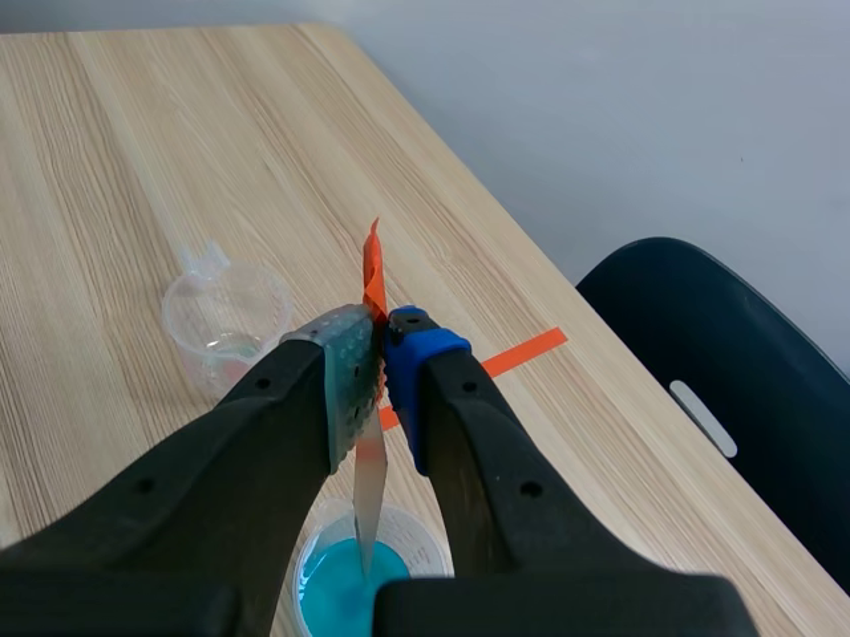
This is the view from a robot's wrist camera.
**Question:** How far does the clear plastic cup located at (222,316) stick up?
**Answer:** About 8.1 cm.

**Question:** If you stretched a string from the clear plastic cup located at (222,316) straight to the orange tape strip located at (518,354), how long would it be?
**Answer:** About 29.8 cm.

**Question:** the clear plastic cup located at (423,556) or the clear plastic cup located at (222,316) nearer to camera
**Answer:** The clear plastic cup located at (423,556).

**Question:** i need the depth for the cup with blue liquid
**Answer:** About 36.3 cm.

